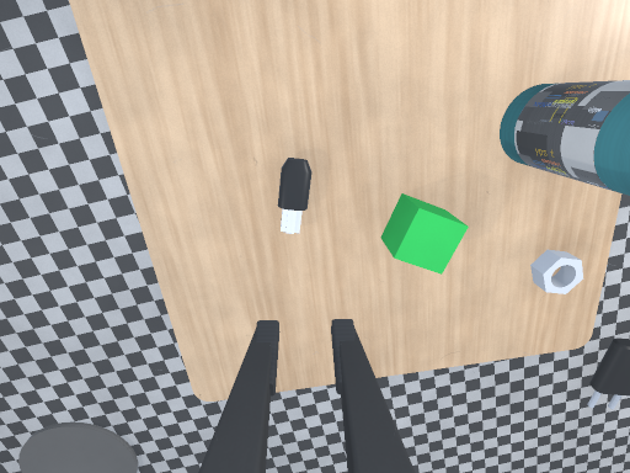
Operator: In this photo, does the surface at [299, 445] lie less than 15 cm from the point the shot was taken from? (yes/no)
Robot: No.
